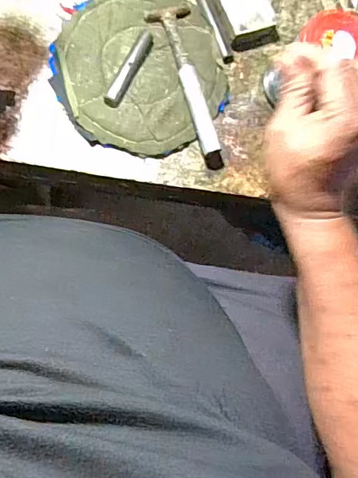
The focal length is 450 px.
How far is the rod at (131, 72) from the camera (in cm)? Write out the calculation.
Edges: (150, 33), (108, 105)
Real span parallel to the image plane ≈ 8.4 cm
Span in pixels = √((150 − 108)² + (105 − 33)²) = 83 px
Distance from the camera = focal length × real span / span in pixels = 450 × 8.4 / 83 = 45.5 cm
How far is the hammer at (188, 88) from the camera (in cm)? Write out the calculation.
Edges: (158, 10), (224, 166)
Real span parallel to the image plane ≈ 17.2 cm
Span in pixels = √((224 − 158)² + (166 − 10)²) = 169 px
Distance from the camera = focal length × real span / span in pixels = 450 × 17.2 / 169 = 45.8 cm
